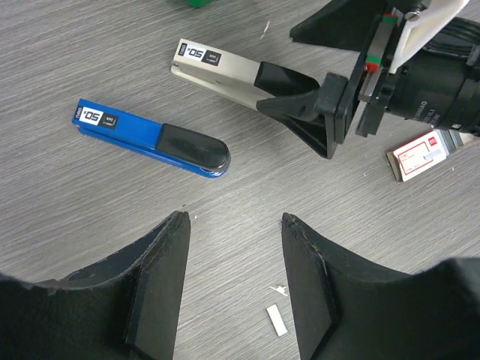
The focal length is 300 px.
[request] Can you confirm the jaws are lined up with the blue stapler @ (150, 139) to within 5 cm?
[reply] No.
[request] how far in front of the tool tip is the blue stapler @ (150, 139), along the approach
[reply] 111 mm forward.
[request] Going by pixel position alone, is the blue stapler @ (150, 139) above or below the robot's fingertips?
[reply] Above.
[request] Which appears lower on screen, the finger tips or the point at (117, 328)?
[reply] The point at (117, 328).
